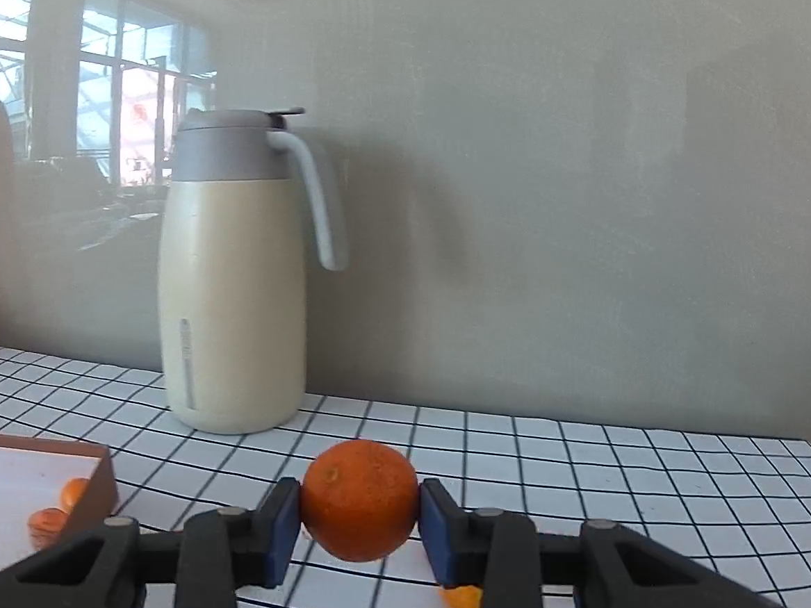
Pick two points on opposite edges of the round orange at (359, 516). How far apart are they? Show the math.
Real size: about 3.5 cm
Opposite edges: (359, 440), (359, 561)
Size in pixels = 561 - 440 = 121 px
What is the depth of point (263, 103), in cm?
48.2
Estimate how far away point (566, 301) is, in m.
0.490
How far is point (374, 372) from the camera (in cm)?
55.4
